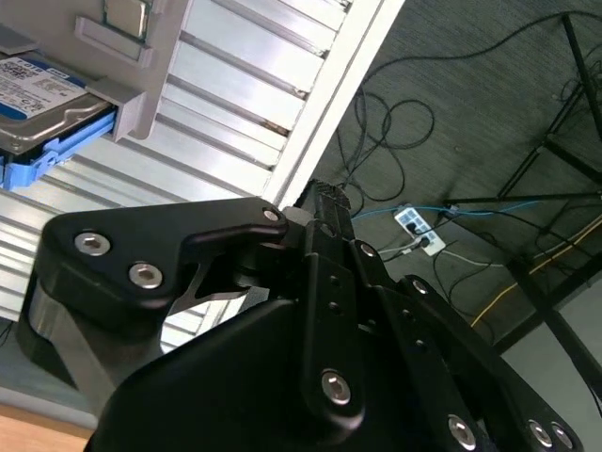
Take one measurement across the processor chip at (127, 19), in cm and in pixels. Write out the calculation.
Actual span ≈ 3.7 cm
Edges: (104, 19), (148, 19)
Span in the image = 148 - 104 = 44 px
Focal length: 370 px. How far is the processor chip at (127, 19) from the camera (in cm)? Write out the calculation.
Depth = focal length * actual span / span in the image = 370 * 3.7 / 44 = 31.1 cm
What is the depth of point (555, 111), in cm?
114.3
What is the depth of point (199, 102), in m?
0.35
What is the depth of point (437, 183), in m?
1.29
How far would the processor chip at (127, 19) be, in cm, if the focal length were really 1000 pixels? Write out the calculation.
Depth = focal length * actual span / span in the image = 1000 * 3.7 / 44 = 84.1 cm
